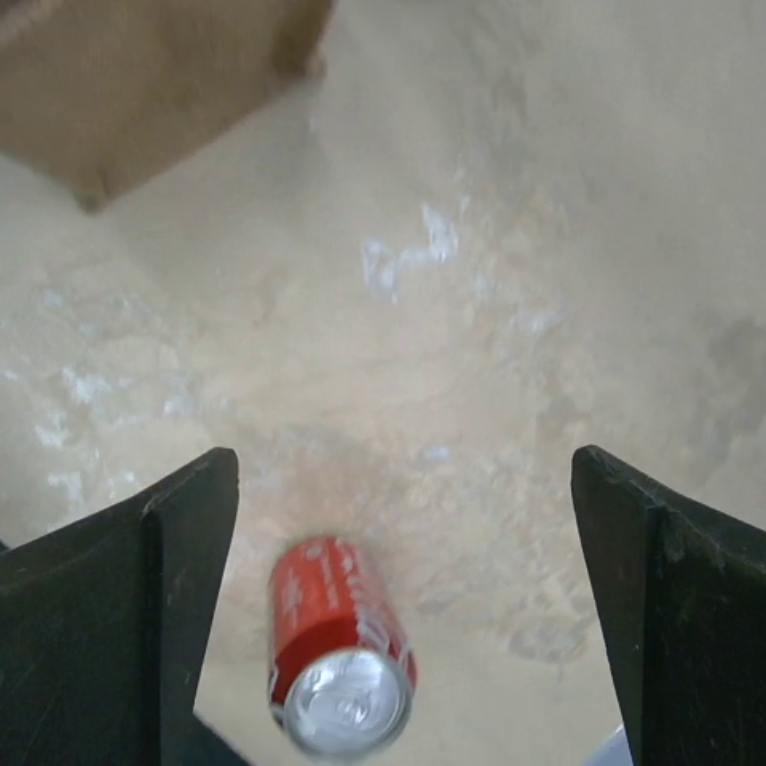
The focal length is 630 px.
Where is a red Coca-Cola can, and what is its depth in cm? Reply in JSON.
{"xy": [343, 669], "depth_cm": 25.4}
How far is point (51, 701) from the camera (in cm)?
7.2
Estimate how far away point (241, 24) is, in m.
0.23
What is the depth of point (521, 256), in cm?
36.3
